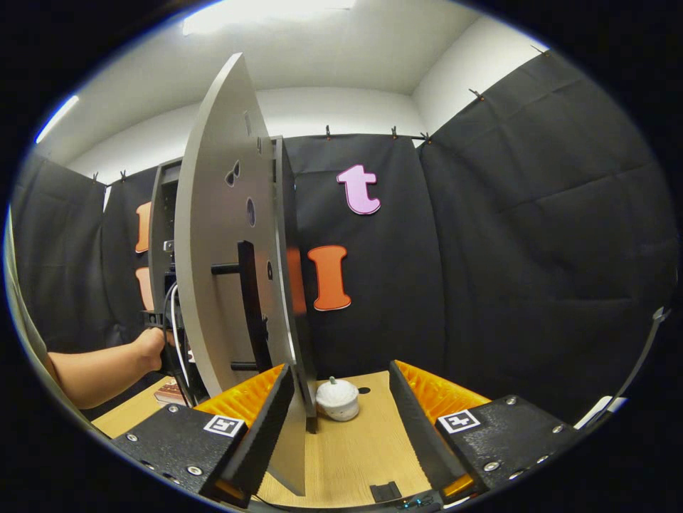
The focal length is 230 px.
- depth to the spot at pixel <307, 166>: 107 cm.
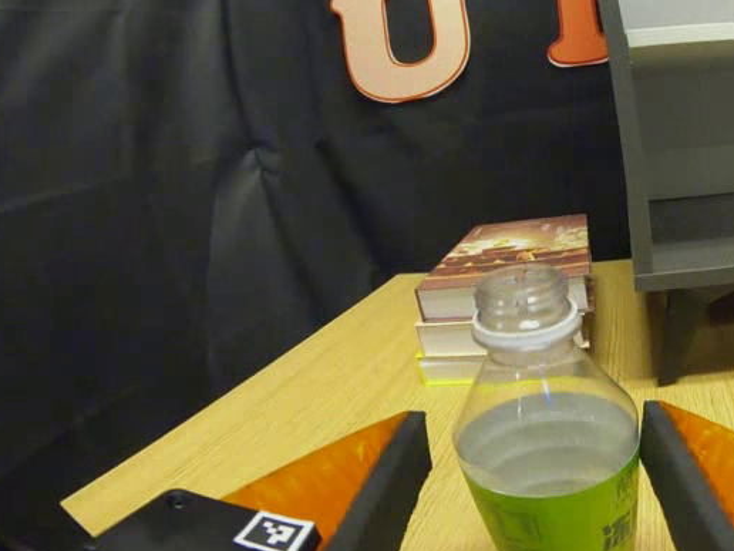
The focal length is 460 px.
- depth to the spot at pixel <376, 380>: 53 cm.
